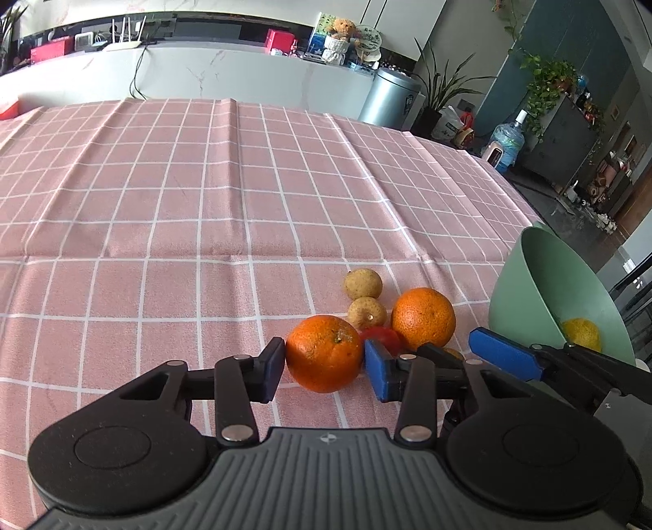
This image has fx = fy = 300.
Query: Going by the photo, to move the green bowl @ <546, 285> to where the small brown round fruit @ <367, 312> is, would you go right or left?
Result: Left
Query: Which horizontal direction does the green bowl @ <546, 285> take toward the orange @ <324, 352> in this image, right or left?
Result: Left
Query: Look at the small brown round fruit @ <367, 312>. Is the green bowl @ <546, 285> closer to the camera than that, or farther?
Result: Farther
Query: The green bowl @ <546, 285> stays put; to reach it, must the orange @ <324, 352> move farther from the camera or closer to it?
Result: Farther
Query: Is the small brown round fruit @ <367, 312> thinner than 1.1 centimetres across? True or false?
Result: False
